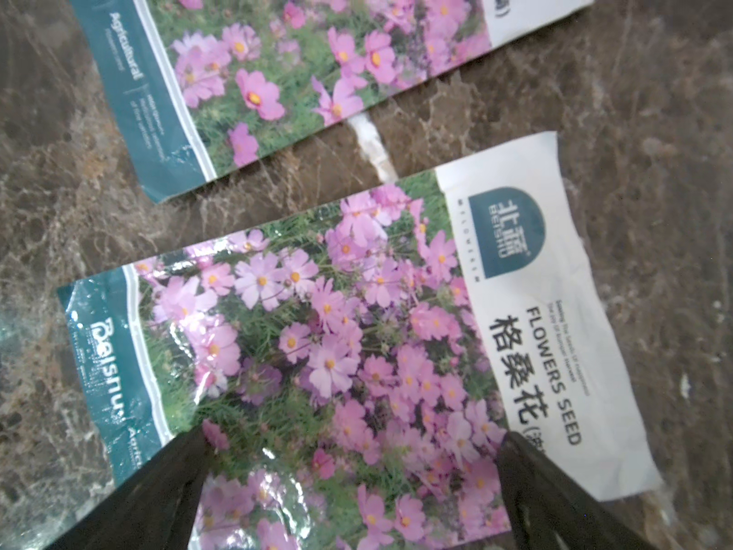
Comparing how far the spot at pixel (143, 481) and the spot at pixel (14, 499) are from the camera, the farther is the spot at pixel (14, 499).
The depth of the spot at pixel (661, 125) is 5 in.
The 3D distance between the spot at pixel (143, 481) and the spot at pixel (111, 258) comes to 3 in.
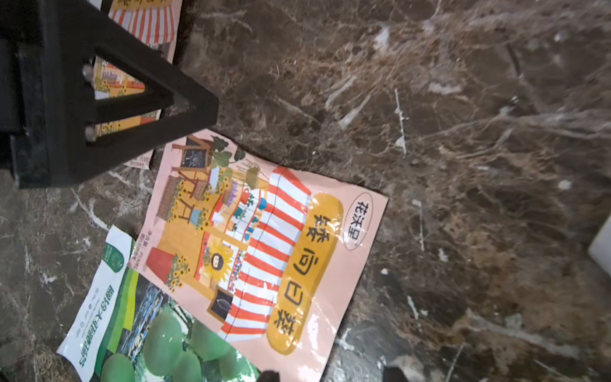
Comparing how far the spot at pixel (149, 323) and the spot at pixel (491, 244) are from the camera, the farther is the spot at pixel (149, 323).
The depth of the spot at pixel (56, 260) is 12 in.
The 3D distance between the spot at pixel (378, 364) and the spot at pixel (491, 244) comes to 3 in.
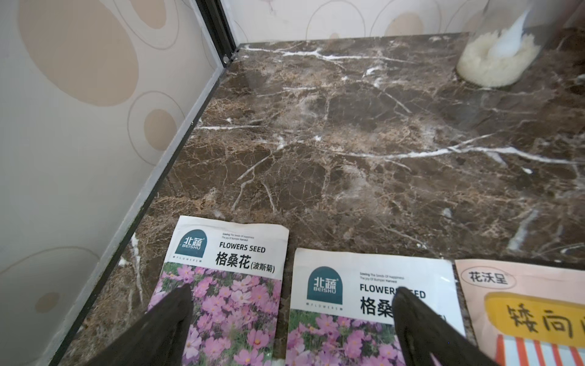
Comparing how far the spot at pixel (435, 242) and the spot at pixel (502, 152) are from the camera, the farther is the spot at pixel (502, 152).
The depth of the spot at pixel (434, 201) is 7 in.
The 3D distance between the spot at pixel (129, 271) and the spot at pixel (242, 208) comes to 5 in.
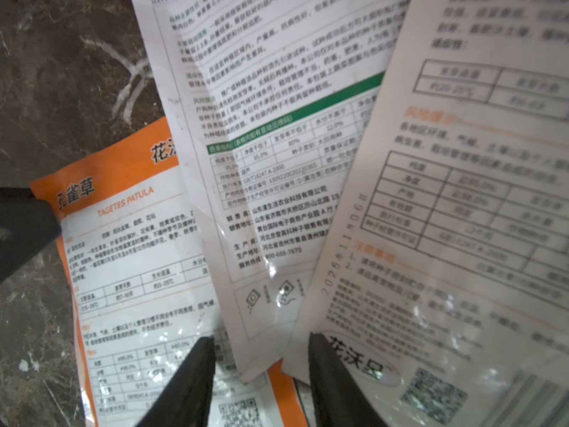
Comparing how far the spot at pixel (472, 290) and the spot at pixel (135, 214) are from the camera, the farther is the spot at pixel (135, 214).
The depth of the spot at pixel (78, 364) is 5 in.
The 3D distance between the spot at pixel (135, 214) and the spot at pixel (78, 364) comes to 3 in.
